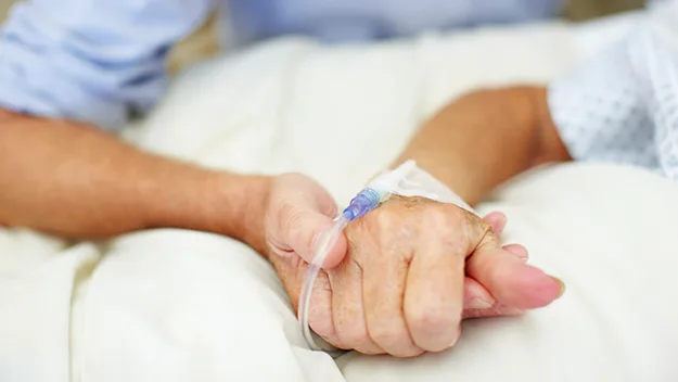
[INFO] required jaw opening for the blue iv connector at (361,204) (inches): 0.4
